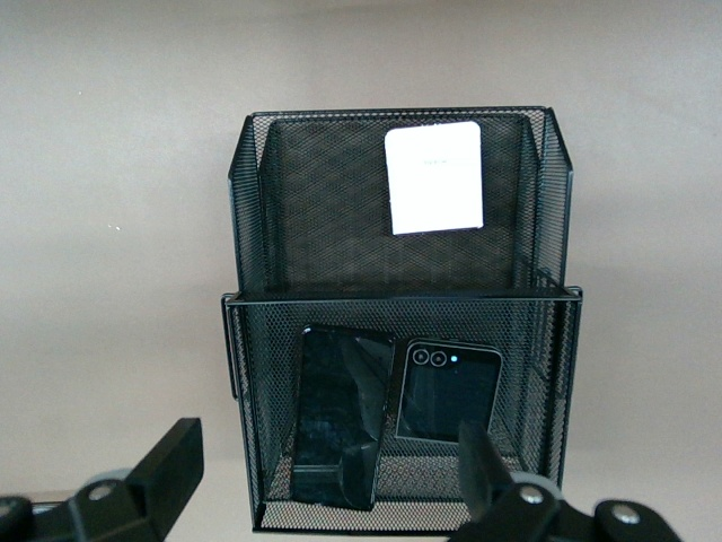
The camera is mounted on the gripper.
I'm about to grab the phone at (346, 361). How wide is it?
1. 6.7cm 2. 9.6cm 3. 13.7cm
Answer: 1. 6.7cm
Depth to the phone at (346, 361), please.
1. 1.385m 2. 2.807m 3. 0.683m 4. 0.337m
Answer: 4. 0.337m
